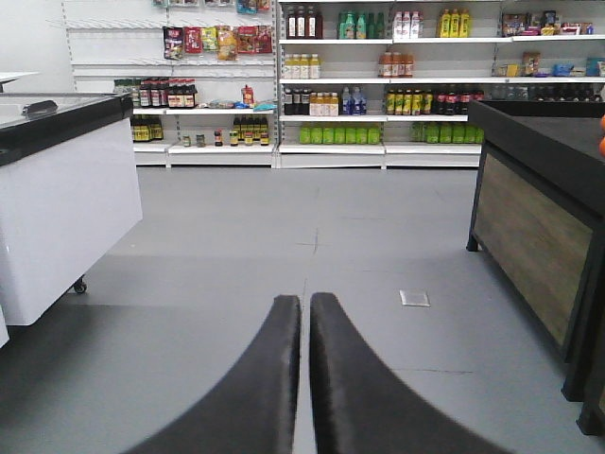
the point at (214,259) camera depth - 2.32 meters
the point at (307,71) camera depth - 3.73 meters
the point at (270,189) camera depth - 3.38 meters
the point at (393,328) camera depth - 1.76 meters
